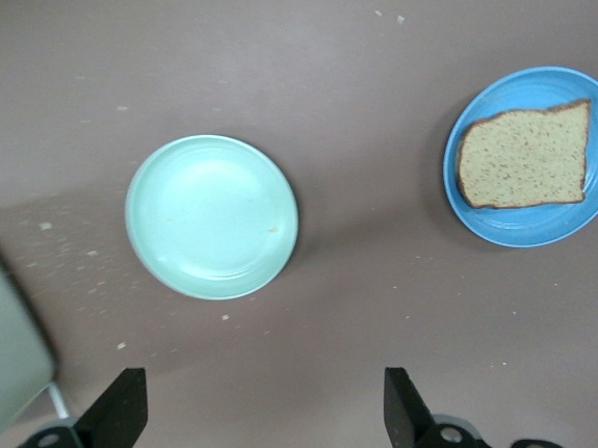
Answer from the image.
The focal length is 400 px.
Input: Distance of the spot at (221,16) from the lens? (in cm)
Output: about 42.6 cm
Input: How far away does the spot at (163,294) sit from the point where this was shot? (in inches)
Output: about 20.3 in
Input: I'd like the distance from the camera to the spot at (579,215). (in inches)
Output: about 18.0 in
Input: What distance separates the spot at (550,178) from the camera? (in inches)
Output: about 17.5 in
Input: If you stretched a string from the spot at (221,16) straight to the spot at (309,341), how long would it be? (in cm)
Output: about 40.3 cm
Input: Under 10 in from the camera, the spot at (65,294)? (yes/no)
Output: no
